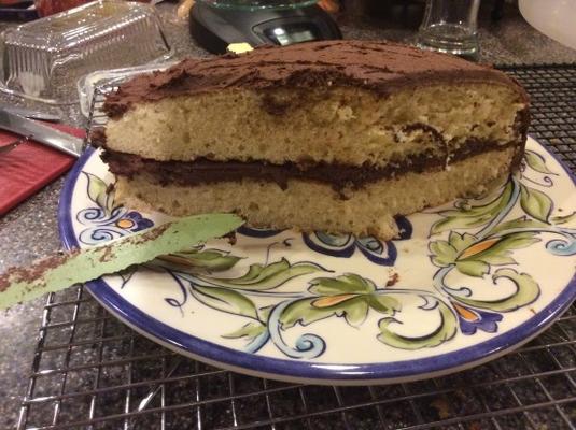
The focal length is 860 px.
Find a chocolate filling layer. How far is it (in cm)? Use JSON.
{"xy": [286, 169], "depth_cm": 44.1}
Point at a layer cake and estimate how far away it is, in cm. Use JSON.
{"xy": [315, 134], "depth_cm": 43.1}
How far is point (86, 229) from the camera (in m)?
0.40
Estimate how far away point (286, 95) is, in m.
0.42
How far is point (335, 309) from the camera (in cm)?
36.5
